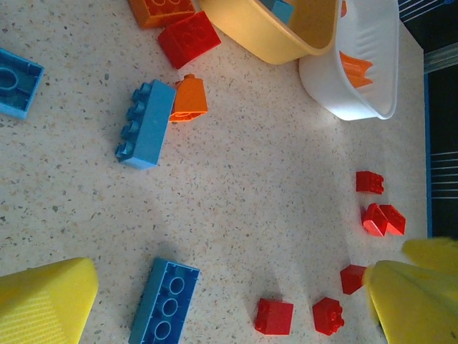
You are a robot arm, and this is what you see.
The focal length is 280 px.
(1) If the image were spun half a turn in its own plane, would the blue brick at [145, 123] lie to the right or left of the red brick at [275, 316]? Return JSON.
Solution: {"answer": "right"}
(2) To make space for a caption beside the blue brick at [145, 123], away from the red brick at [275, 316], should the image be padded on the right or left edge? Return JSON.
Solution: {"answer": "left"}
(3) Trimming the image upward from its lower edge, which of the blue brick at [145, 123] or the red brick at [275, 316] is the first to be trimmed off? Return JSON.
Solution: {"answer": "the red brick"}
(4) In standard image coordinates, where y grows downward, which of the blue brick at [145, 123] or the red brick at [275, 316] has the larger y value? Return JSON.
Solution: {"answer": "the red brick"}
